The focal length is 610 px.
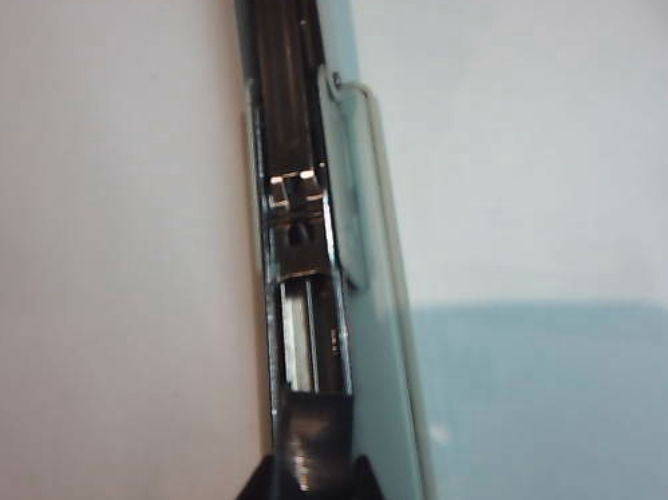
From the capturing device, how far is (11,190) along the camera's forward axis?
186 millimetres

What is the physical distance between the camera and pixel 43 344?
0.169 m

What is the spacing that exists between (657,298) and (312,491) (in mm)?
92

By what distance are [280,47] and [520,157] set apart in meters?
0.066

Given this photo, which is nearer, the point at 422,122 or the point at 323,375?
the point at 323,375

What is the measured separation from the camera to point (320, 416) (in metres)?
0.101

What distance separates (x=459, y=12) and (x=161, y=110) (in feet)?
0.300

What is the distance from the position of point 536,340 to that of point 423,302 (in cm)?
2.8

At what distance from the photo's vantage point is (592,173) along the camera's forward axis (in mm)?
150

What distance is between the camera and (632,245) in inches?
5.61

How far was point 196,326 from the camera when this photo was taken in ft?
0.527

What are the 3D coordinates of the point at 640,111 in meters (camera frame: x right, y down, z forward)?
(0.078, -0.035, 0.152)

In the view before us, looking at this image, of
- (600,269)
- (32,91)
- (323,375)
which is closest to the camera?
(323,375)

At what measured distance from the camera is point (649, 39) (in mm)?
157

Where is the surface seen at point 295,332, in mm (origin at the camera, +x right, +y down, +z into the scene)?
(-8, 17, 127)

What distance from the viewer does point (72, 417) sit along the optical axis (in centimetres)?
16.1

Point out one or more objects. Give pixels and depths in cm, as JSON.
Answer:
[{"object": "stapler", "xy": [301, 254], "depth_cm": 12.9}]

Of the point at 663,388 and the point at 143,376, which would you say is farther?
the point at 143,376
